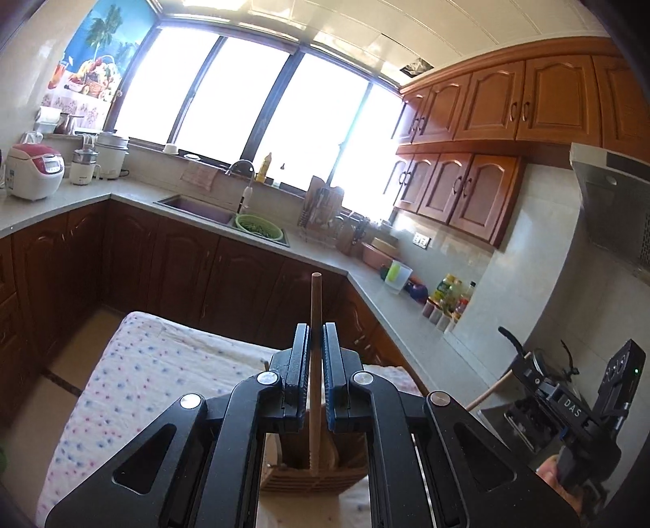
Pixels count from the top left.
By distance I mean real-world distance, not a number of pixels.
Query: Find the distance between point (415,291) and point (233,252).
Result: 1.055 metres.
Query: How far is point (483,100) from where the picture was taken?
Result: 0.818 metres.
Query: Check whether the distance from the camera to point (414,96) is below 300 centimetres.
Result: Yes.
